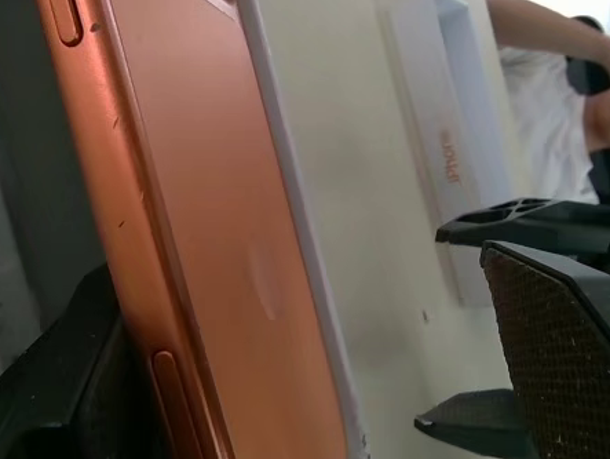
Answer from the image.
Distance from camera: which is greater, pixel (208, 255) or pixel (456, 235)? pixel (456, 235)
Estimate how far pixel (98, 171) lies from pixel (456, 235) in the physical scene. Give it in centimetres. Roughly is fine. 13 cm
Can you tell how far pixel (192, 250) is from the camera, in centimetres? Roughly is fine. 7 cm
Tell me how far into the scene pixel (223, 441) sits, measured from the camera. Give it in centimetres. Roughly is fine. 7 cm
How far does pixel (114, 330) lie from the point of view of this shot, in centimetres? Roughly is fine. 7 cm
